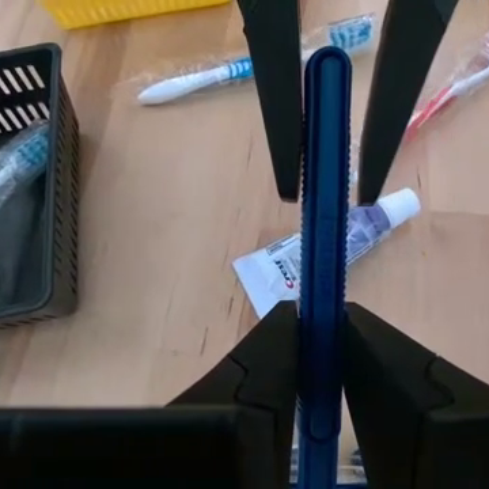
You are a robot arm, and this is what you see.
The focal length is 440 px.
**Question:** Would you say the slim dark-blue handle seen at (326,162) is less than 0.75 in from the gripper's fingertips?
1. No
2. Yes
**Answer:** 1. No

